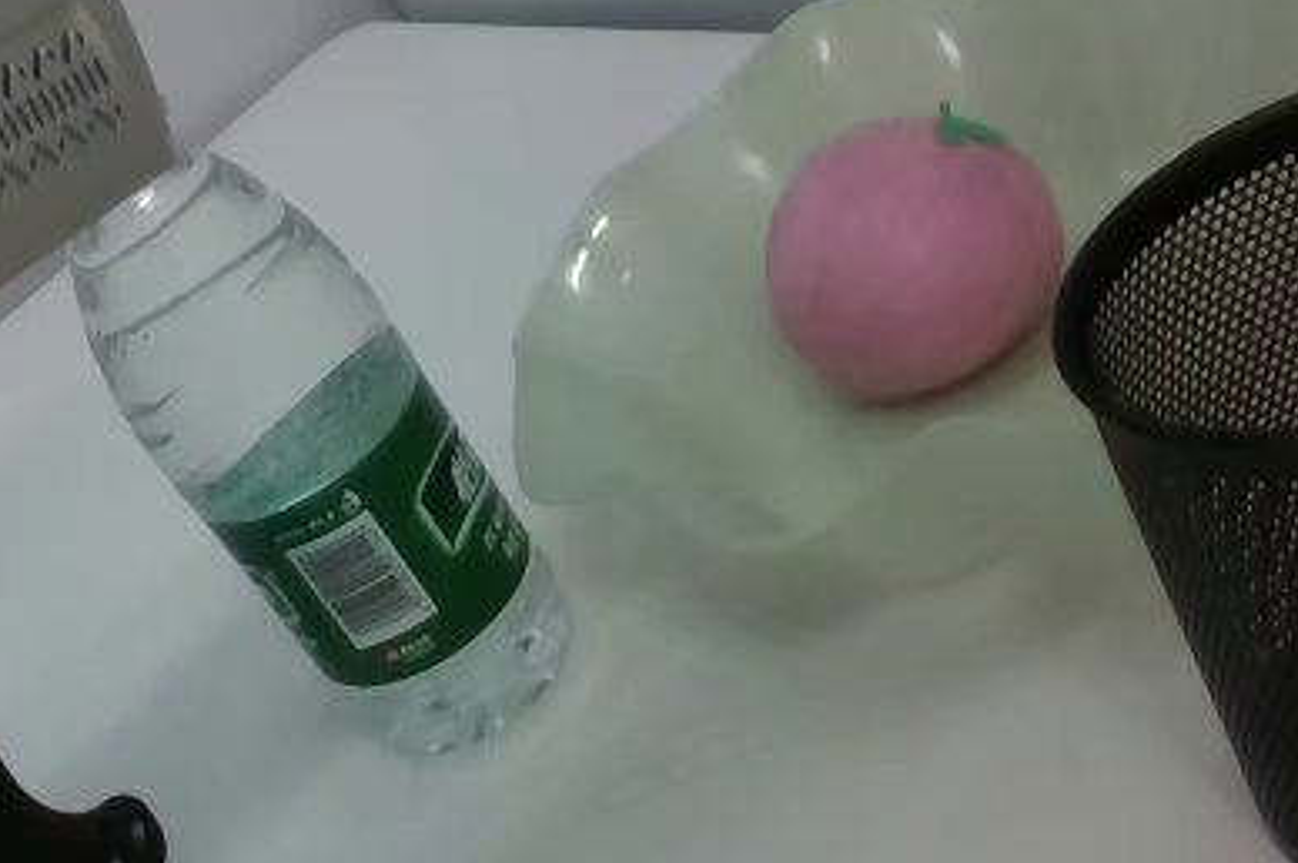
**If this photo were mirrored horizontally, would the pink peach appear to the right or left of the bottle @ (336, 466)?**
left

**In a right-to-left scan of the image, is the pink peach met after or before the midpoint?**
before

